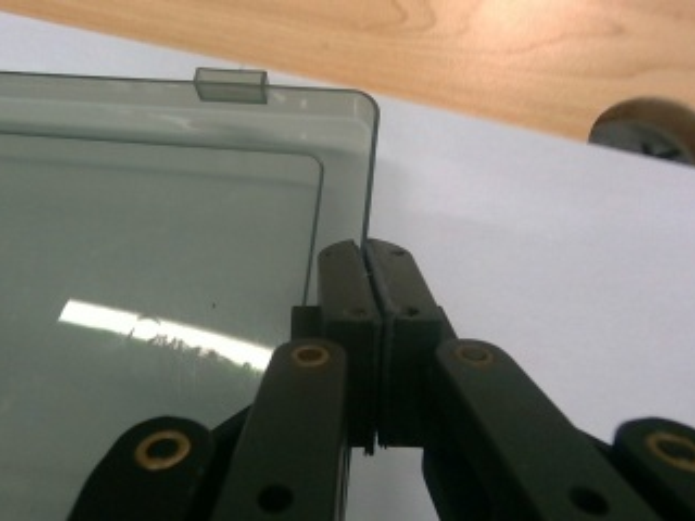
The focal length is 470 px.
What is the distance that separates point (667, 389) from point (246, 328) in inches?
4.53

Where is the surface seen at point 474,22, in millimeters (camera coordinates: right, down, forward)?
(51, -96, 193)

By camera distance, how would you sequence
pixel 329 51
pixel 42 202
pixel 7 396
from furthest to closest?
1. pixel 329 51
2. pixel 42 202
3. pixel 7 396

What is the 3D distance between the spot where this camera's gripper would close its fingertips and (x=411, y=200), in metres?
0.045

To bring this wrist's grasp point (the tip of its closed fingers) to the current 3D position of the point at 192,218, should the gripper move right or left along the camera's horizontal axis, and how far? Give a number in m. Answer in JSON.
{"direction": "left", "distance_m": 0.047}

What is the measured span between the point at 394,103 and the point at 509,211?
5.1cm

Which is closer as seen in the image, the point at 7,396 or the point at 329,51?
the point at 7,396

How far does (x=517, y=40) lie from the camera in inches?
7.49

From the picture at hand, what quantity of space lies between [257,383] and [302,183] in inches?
2.40

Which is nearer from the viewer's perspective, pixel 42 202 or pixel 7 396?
pixel 7 396

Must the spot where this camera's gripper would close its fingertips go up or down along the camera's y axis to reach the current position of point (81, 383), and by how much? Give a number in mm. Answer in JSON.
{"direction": "down", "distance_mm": 25}

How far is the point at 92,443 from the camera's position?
108 mm

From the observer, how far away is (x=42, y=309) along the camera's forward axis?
127 mm

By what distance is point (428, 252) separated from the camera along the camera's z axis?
14.1cm

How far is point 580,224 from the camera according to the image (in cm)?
14.5

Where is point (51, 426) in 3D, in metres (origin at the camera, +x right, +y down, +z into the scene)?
(-0.074, 0.042, 0.113)

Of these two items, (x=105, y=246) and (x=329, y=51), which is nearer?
(x=105, y=246)

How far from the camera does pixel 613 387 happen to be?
0.432 feet

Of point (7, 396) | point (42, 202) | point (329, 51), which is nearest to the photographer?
point (7, 396)

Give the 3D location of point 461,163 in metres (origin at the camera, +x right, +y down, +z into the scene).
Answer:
(0.036, -0.030, 0.151)

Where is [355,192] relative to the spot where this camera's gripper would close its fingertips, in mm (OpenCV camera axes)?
(1, -27, 29)

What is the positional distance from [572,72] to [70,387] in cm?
20.1

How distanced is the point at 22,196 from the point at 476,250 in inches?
5.54

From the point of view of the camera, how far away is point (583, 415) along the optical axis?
129mm

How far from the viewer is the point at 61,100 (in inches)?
6.12

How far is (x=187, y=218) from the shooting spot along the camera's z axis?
0.137m

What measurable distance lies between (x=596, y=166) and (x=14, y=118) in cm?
19.3
